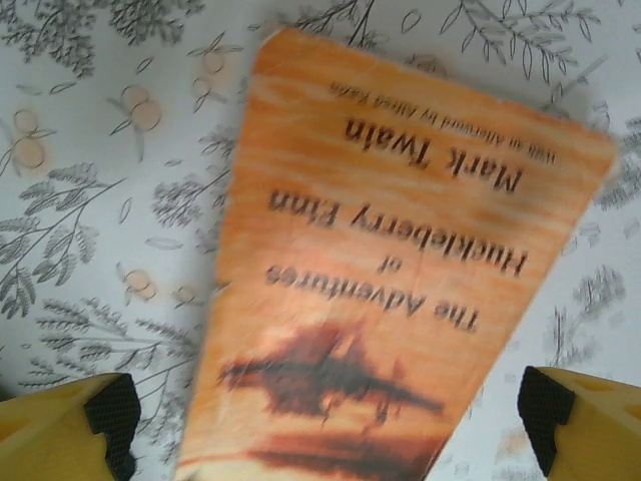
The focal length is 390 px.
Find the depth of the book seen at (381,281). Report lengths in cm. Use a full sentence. Relative to the camera, the book seen at (381,281) sits at a depth of 12.5 centimeters.
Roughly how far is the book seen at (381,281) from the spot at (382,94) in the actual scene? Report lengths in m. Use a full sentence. Between the book seen at (381,281) and the spot at (382,94), the distance is 0.056 meters.
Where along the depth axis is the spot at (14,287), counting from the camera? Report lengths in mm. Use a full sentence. Seen from the camera, the spot at (14,287) lies at a depth of 163 millimeters.
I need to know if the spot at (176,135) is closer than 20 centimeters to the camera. yes
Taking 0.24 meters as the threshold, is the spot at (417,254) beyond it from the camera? no
